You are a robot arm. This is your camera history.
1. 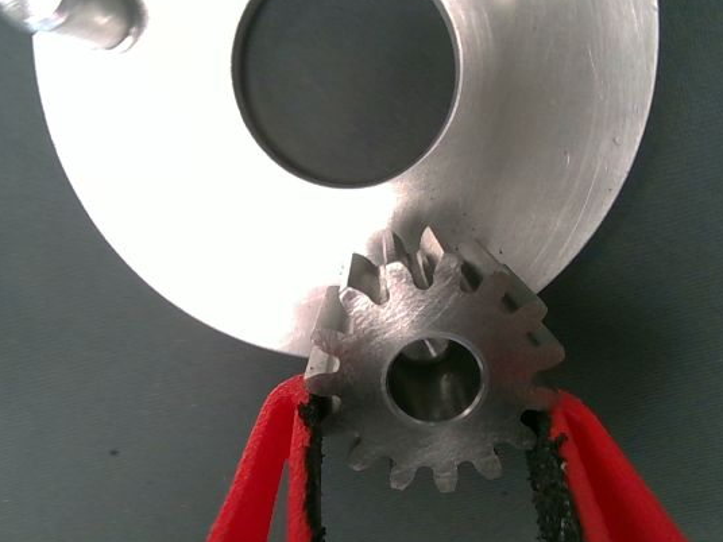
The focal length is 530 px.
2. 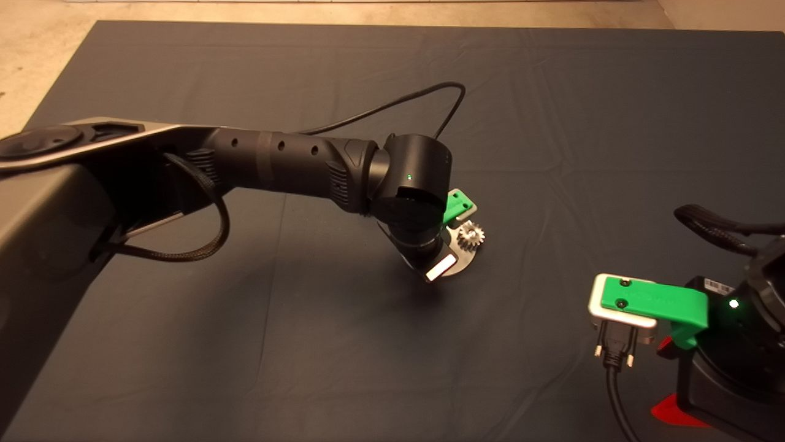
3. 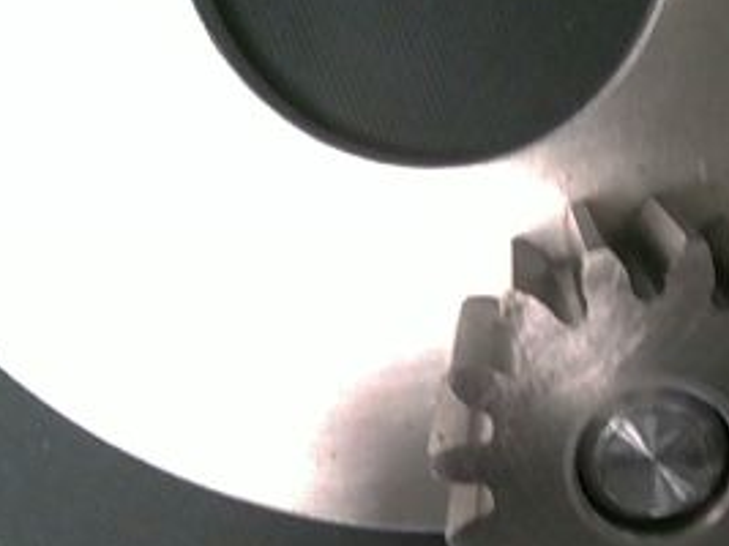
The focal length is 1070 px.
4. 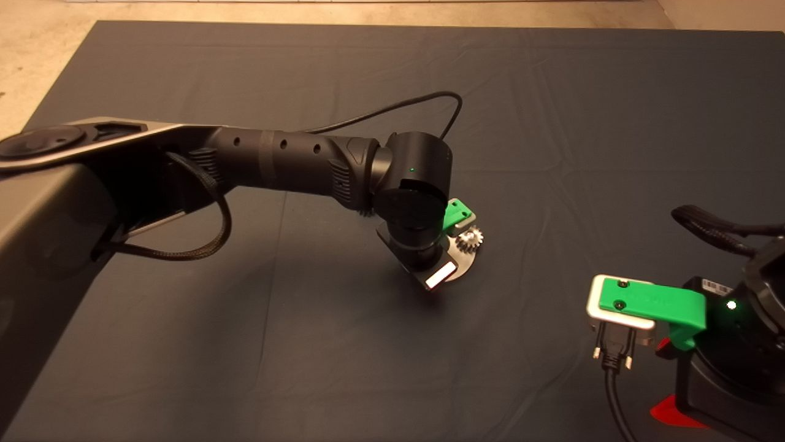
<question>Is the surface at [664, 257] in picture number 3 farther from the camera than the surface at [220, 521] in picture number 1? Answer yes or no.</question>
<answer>yes</answer>
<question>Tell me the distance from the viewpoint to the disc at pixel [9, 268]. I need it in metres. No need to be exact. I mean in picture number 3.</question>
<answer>around 0.12 m</answer>
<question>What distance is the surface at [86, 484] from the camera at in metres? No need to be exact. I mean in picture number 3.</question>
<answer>around 0.14 m</answer>
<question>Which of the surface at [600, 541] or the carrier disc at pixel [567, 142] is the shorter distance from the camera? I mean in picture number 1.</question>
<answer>the surface at [600, 541]</answer>
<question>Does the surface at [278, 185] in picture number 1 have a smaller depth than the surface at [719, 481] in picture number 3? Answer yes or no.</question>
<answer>no</answer>
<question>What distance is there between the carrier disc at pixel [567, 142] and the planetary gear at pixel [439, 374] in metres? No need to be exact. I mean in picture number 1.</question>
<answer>around 0.06 m</answer>
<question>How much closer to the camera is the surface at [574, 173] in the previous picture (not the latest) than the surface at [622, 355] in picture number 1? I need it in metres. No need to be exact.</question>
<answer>0.02 m</answer>
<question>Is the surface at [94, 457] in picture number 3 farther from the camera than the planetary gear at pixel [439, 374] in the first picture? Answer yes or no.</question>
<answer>yes</answer>
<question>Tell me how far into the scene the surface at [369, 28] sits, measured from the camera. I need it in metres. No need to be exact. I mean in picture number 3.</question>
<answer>around 0.11 m</answer>
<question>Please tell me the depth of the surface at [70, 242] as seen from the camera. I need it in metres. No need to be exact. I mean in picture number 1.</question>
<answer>around 0.13 m</answer>
